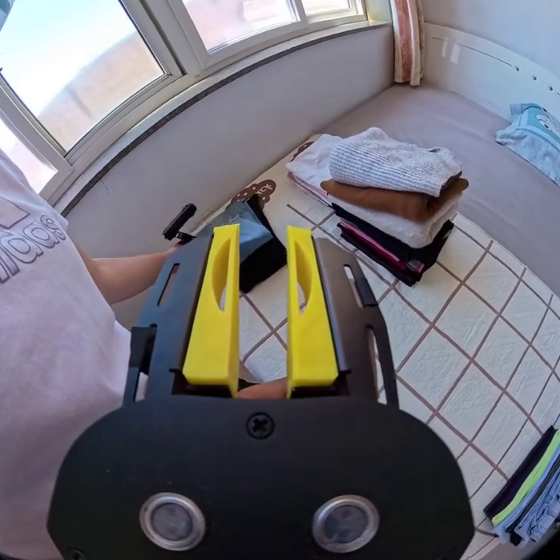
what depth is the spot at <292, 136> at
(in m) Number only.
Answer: 1.339
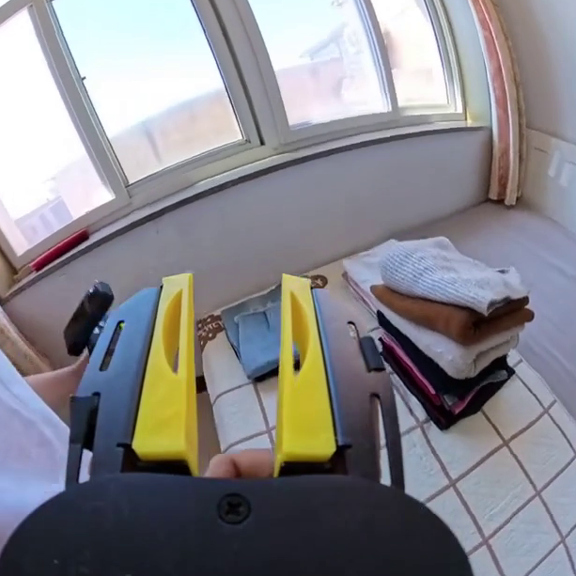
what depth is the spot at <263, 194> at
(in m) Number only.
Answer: 1.320
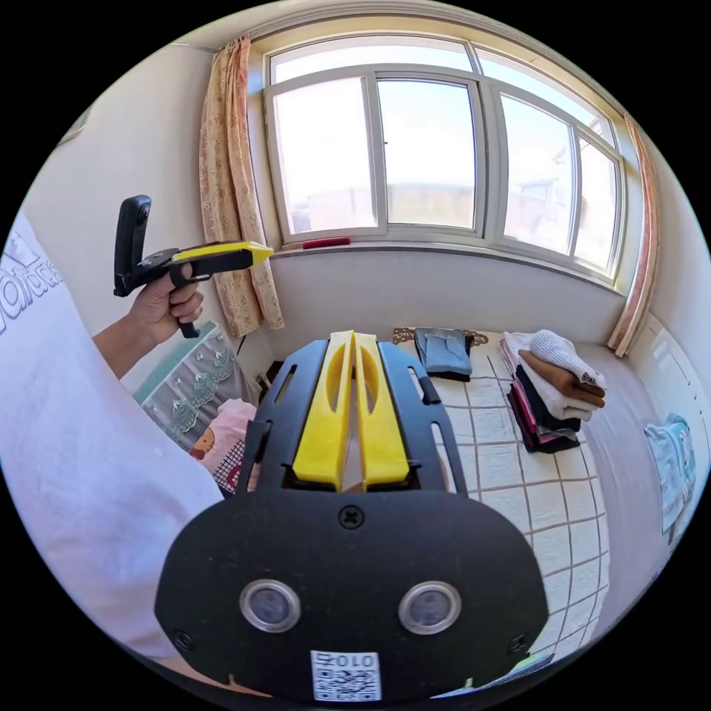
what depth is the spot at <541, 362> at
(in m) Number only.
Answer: 0.764
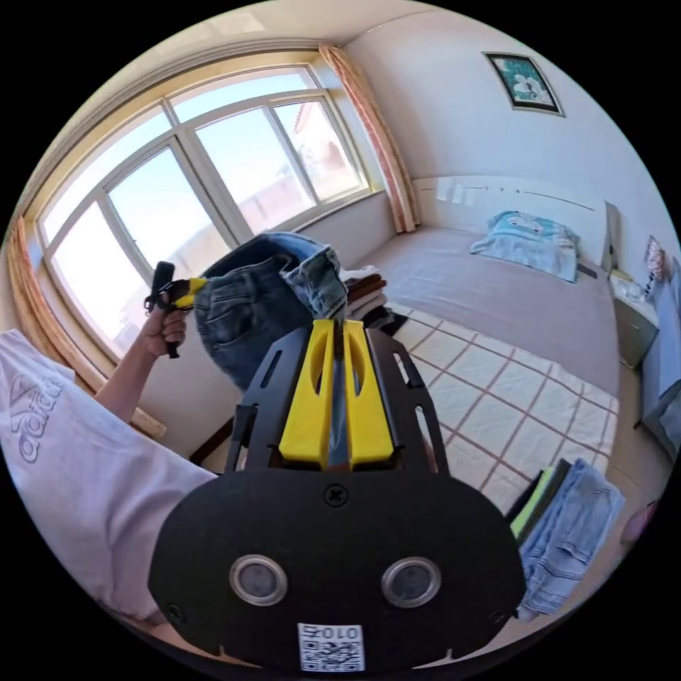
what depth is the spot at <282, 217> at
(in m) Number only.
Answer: 1.798
